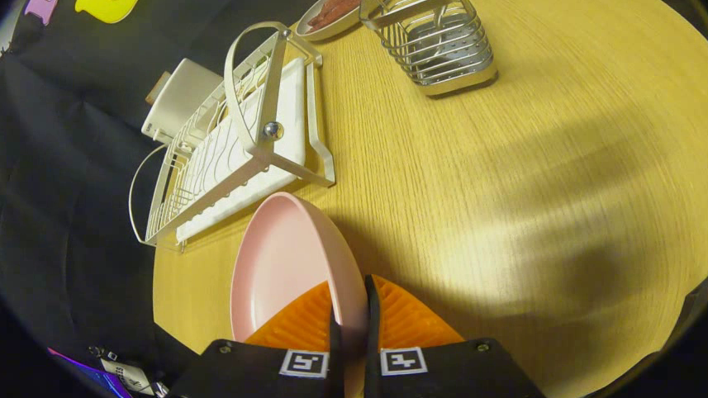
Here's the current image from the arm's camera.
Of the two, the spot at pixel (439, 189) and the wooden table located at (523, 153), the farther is the spot at pixel (439, 189).
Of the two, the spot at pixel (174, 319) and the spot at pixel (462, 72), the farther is the spot at pixel (174, 319).
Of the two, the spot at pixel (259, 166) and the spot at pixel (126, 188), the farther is the spot at pixel (126, 188).
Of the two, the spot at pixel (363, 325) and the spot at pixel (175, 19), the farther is the spot at pixel (175, 19).
